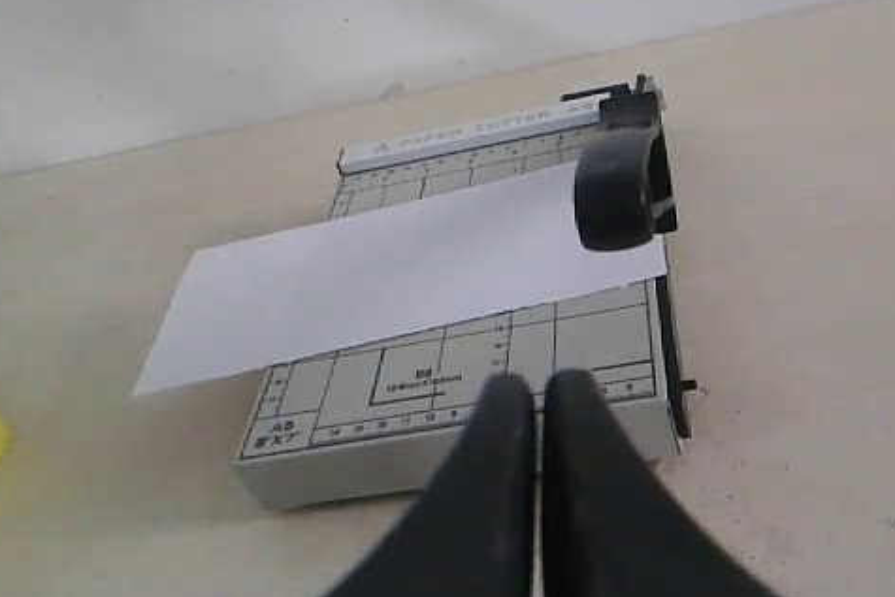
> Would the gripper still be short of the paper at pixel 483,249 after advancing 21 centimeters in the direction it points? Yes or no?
Yes.
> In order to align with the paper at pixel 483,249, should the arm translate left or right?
Left.
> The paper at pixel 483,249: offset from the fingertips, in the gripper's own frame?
2.4 centimeters left, 11.1 centimeters down and 30.8 centimeters forward.
